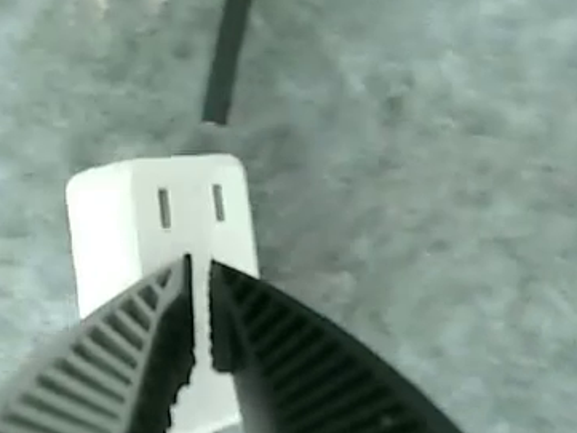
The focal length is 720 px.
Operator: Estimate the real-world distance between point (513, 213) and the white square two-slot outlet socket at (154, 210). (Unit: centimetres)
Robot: about 7.3 cm
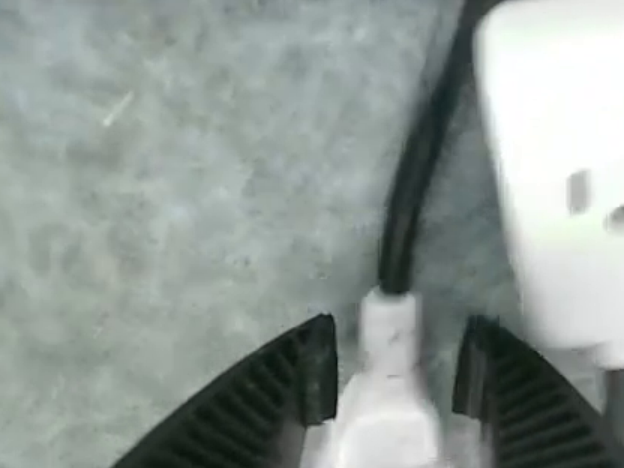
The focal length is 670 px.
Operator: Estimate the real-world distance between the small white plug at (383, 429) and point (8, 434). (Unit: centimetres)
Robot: about 8.6 cm
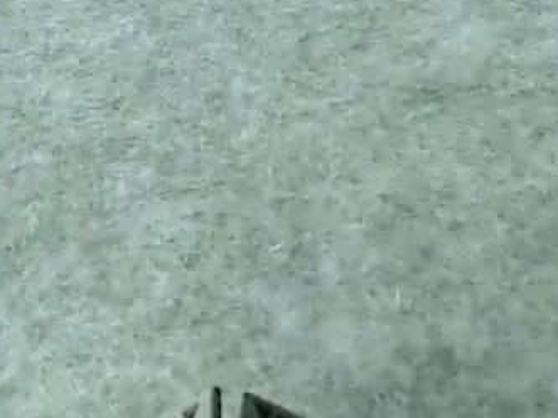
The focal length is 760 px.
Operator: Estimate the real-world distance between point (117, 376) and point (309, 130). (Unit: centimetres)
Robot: about 9.5 cm
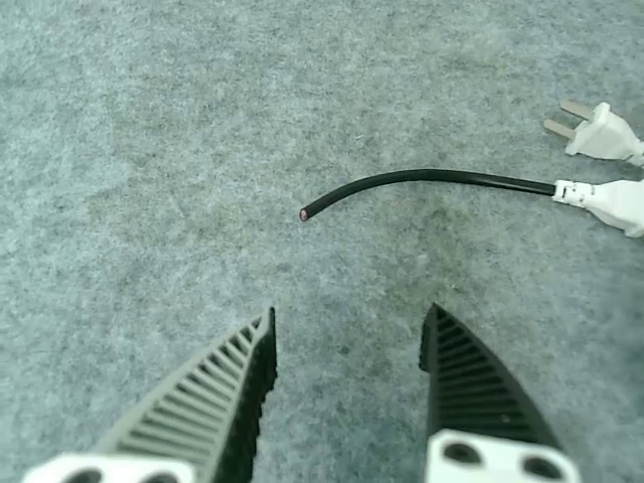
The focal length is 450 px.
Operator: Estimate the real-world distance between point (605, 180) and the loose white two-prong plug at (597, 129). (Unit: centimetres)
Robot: about 2.5 cm
